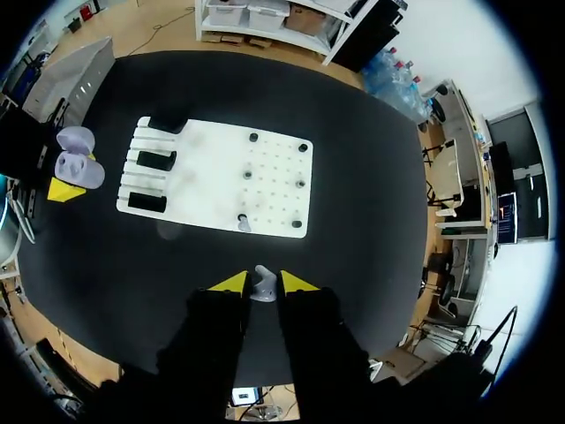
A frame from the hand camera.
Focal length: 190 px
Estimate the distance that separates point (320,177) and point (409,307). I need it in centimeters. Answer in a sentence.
The distance from point (320,177) to point (409,307) is 42.9 cm.
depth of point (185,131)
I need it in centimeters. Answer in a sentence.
The distance between the lens and point (185,131) is 24.7 cm.
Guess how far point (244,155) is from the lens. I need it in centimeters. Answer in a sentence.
The distance from the camera to point (244,155) is 26.7 cm.
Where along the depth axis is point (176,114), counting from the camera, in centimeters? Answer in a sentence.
The z-distance from the camera to point (176,114) is 25.1 cm.
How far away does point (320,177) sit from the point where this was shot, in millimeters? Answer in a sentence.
Relative to the camera, point (320,177) sits at a depth of 299 mm.
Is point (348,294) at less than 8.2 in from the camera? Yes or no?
No.
